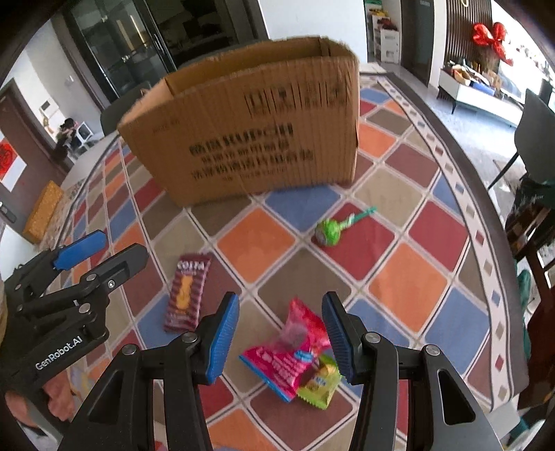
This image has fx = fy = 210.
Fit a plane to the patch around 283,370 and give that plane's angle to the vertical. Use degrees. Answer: 78 deg
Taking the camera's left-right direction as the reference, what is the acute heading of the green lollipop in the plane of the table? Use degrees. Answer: 27 deg
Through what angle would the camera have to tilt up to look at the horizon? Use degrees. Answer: 57 deg
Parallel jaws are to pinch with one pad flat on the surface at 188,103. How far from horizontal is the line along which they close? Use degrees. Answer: 1 deg
